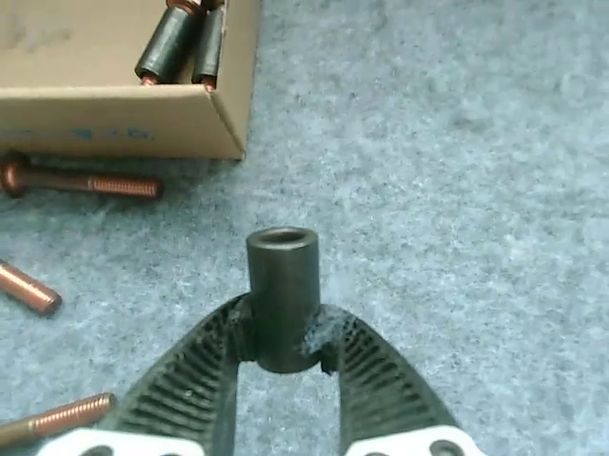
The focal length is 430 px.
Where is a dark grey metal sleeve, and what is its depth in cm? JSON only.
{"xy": [282, 254], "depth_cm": 10.6}
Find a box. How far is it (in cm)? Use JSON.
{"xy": [74, 100], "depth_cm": 15.0}
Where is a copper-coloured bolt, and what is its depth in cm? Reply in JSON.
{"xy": [17, 284], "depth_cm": 17.9}
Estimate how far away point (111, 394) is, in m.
0.17
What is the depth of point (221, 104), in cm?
15.4
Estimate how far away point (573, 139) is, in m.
0.18
